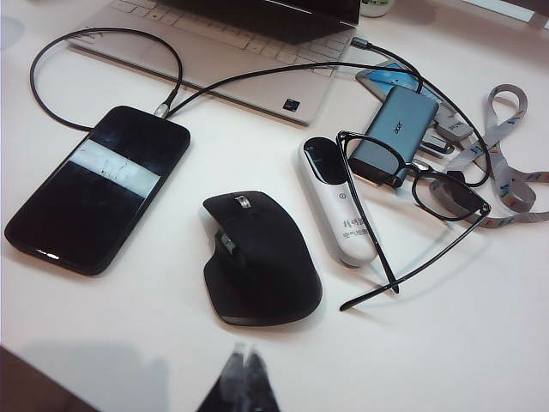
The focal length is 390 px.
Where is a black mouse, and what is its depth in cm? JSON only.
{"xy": [260, 272], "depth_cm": 26.2}
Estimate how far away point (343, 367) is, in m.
0.269
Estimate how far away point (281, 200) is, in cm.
34.7
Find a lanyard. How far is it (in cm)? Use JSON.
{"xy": [517, 195], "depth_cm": 36.2}
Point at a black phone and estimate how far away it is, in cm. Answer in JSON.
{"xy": [75, 222], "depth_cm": 30.2}
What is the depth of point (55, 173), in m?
0.324
